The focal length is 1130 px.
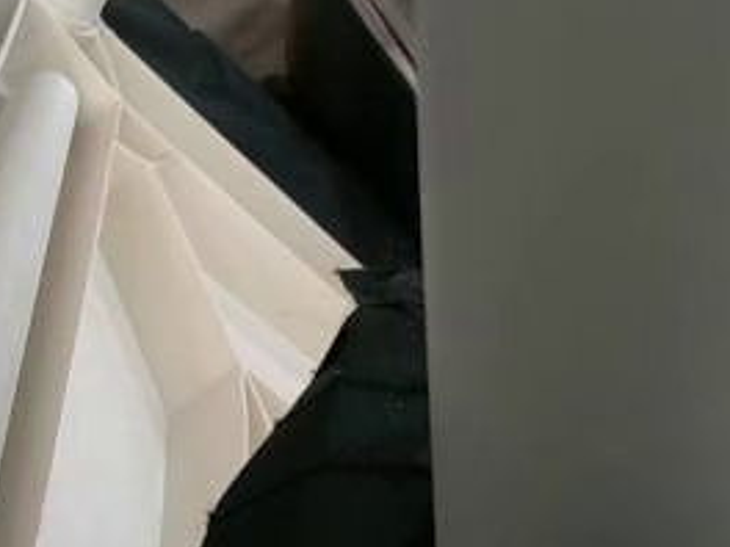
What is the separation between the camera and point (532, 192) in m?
0.056

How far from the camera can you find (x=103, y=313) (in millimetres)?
418

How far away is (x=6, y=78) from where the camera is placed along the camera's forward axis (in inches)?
17.77

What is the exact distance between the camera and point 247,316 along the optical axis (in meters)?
0.512

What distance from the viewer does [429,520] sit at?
0.066 meters

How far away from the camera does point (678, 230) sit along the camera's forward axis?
0.052m

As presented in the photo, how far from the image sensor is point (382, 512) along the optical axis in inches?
2.63

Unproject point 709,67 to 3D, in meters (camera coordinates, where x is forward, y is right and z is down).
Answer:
(0.049, 0.016, -0.009)

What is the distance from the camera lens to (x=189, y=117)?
515 millimetres

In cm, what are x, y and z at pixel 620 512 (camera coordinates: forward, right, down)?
(5.5, 1.3, 1.2)

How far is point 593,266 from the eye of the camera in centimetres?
5.5

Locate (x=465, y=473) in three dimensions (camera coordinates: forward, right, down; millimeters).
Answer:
(60, 5, 10)
